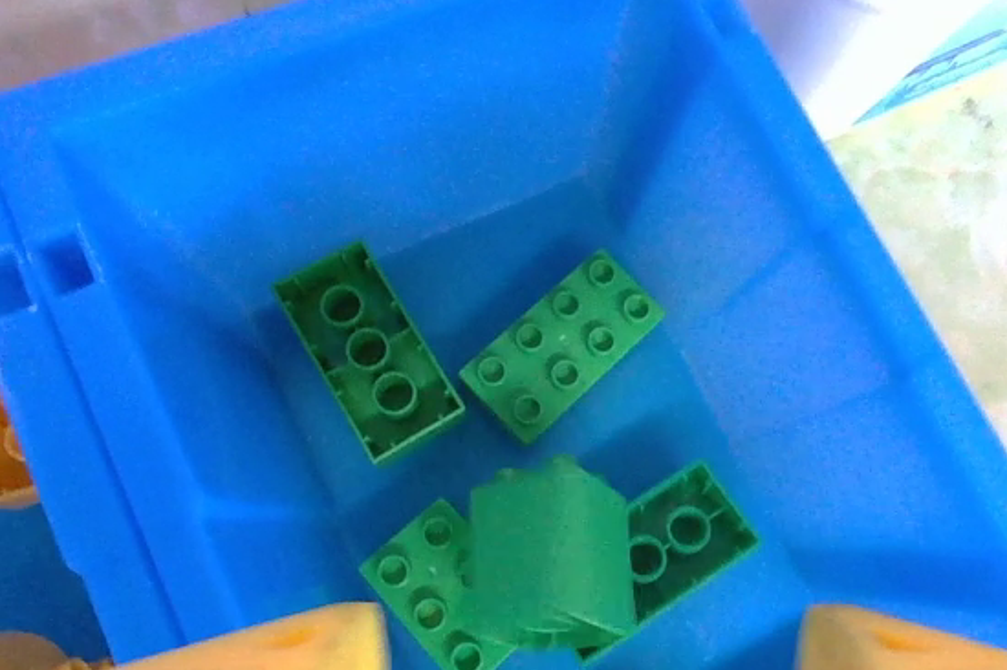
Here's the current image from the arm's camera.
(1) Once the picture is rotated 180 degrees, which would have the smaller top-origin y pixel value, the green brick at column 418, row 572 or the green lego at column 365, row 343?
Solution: the green brick
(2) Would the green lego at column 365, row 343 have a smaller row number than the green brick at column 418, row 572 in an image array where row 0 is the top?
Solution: yes
